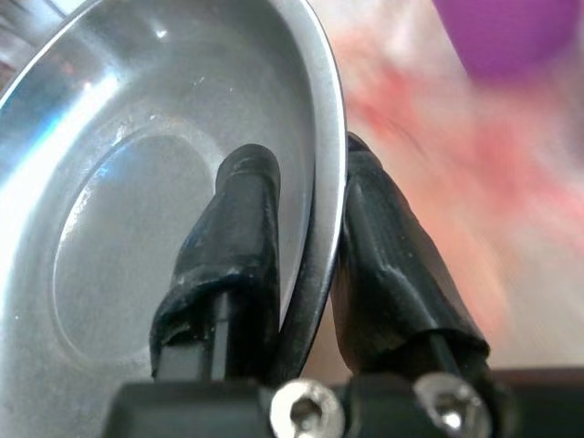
**In this image, which is closer: the spot at (142, 76) or the spot at (557, 214)?**
The spot at (557, 214)

**Next: depth of the spot at (200, 196) minus depth of the spot at (328, 78).**
About 0.055 m

**Judging by depth only, is the spot at (255, 223) nearer to the viewer than the spot at (161, 145)? (Y/N)**
Y

**More than 0.09 m between the camera and the spot at (22, 211)? (Y/N)**
Y

**Say how far the spot at (142, 76) is from the spot at (557, 214).**
About 0.168 m

